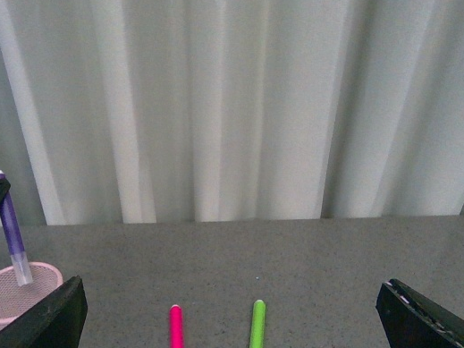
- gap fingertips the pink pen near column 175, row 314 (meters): 0.379
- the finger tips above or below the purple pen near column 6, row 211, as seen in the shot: below
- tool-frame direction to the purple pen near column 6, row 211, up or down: down
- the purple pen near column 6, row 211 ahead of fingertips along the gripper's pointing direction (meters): 0.241
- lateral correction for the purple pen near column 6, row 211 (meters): 0.206 to the left
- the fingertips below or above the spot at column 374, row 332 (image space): above
